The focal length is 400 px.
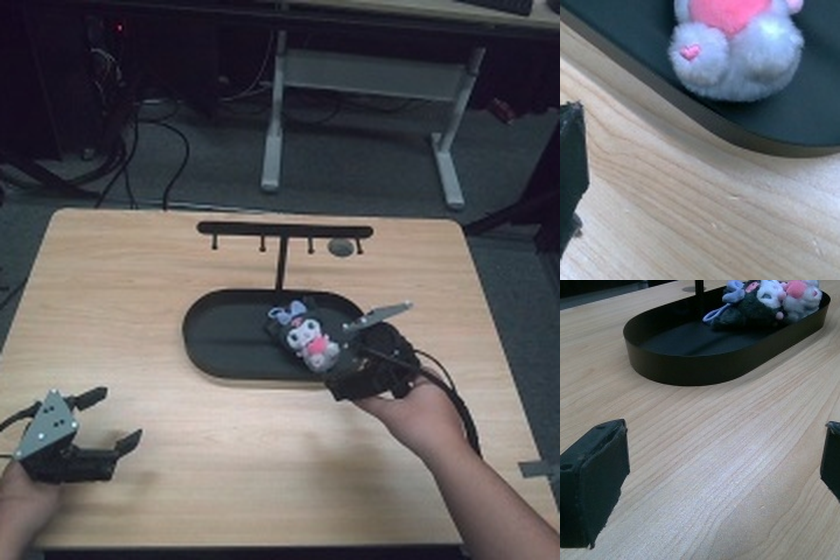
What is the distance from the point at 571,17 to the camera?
17.7 cm

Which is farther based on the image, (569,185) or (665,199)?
(665,199)

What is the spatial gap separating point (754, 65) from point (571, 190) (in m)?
0.084

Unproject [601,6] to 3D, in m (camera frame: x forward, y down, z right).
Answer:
(0.200, -0.069, -0.051)

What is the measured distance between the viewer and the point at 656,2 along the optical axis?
201 millimetres

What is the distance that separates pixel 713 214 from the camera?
183mm

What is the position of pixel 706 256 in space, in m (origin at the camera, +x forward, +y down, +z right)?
(0.178, 0.051, 0.003)

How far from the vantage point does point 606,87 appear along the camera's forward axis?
0.632ft

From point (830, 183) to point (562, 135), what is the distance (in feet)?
0.455

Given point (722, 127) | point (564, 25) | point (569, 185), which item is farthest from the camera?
point (564, 25)

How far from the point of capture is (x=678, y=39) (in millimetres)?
151

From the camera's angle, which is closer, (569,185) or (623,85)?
(569,185)

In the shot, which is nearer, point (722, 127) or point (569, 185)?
point (569, 185)

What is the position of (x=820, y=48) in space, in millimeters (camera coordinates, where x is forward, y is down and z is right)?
(200, -46, 60)

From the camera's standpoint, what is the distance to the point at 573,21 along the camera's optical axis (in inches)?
7.08

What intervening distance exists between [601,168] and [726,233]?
0.209 feet

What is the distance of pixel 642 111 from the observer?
19.1 centimetres

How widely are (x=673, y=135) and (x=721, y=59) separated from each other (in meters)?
0.053

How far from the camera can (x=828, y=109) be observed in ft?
0.634

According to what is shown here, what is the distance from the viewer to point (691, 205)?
0.183 meters

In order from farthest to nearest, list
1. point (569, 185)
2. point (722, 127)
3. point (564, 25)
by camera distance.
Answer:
1. point (564, 25)
2. point (722, 127)
3. point (569, 185)

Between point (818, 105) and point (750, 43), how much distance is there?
0.065 metres

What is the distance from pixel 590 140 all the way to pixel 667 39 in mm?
63
